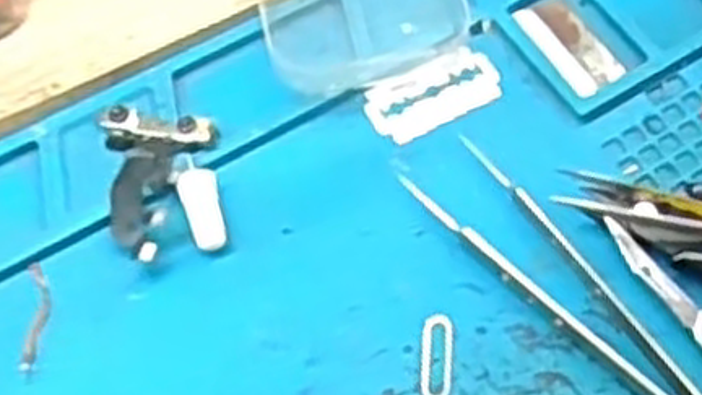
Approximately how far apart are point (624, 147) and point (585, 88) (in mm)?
25

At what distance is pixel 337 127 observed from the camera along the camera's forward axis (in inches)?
14.29

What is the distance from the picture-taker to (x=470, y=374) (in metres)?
0.320

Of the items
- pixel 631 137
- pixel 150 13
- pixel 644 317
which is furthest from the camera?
pixel 150 13

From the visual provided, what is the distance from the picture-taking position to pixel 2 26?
0.394 m

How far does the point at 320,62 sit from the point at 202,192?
0.056 meters

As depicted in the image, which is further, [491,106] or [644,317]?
[491,106]

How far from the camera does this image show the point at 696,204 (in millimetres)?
333

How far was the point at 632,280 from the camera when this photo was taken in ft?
1.064

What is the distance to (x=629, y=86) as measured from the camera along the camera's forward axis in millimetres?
363

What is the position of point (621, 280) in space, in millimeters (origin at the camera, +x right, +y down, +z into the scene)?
(76, 23, 324)

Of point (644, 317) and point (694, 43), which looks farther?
point (694, 43)

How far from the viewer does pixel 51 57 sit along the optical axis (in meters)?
0.390

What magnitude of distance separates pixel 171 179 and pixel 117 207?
0.017m

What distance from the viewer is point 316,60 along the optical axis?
1.215ft

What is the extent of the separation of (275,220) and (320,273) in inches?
0.88

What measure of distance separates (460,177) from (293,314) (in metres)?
0.064

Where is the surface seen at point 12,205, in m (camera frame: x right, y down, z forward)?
(-0.095, 0.002, 0.353)

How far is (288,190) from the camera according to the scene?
0.353m

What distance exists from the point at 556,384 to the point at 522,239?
44 millimetres

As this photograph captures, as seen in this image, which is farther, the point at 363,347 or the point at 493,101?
the point at 493,101

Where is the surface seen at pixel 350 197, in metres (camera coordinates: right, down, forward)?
(0.000, 0.000, 0.350)

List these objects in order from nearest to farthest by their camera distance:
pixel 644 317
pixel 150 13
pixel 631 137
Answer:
pixel 644 317, pixel 631 137, pixel 150 13
